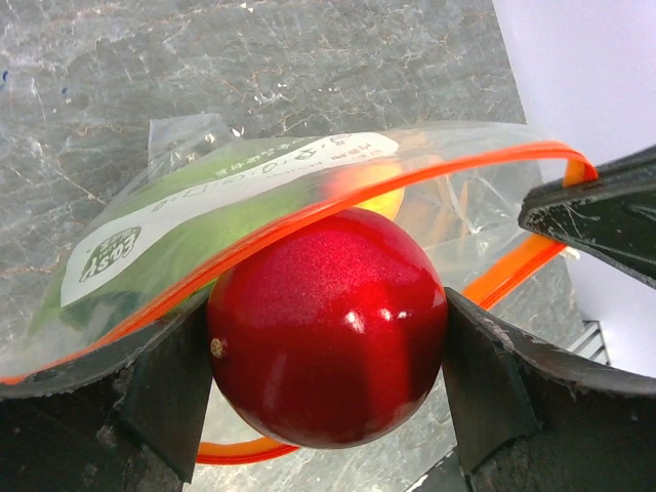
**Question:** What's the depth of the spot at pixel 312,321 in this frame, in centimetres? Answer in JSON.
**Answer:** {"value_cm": 10}

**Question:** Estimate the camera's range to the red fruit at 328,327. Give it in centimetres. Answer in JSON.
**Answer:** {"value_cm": 10}

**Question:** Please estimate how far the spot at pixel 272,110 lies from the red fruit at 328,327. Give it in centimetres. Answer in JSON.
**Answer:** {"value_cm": 31}

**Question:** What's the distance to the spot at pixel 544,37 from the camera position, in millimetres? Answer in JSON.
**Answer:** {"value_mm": 627}

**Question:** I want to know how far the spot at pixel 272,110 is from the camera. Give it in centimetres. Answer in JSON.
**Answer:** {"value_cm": 37}

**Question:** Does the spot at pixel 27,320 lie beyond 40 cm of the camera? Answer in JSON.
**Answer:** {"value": false}

